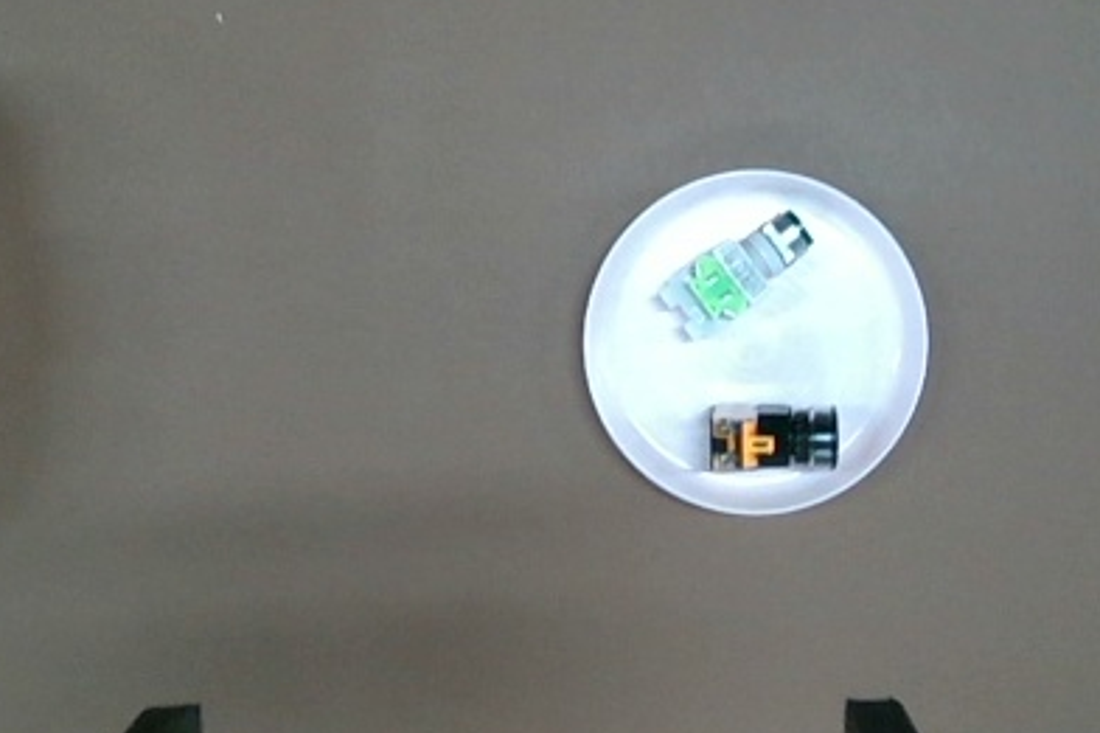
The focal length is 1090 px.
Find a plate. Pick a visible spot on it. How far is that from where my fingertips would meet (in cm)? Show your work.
Where the fingertips would meet: pixel (524, 723), depth: about 16.4 cm
Plate: pixel (834, 335), depth: about 59.6 cm
Forward = object depth - fingertip depth = 59.6 - 16.4 = 43.2 cm
Right of the fingertips: about 14.2 cm
Down from the fingertips: about -5.5 cm
Straight-line distance = sqrt(forward^2 + right^2 + down^2) = sqrt(43.2^2 + 14.2^2 + (-5.5)^2) = 45.8 cm
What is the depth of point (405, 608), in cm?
60.4
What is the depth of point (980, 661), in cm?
60.1
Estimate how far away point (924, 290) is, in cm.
59.8
